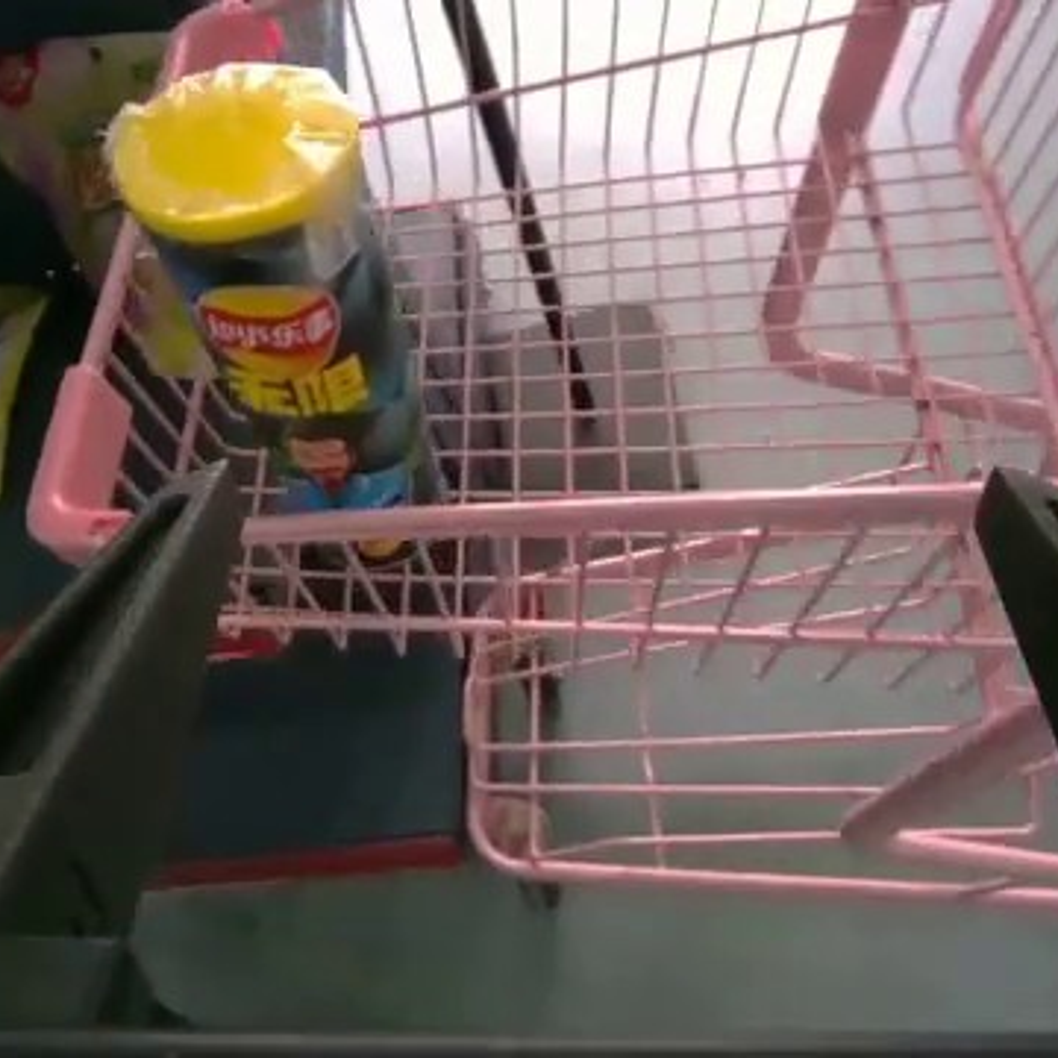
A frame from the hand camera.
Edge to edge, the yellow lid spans 2.7 inches.
